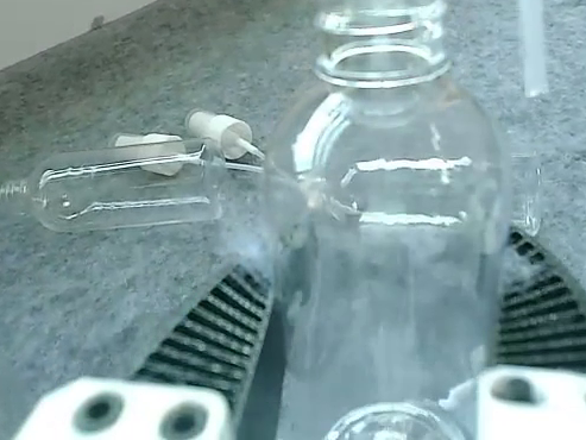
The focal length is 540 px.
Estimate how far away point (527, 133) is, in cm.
29.9
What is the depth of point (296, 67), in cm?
37.6
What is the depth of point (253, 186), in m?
0.290
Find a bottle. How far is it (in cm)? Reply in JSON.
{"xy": [153, 178], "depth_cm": 30.2}
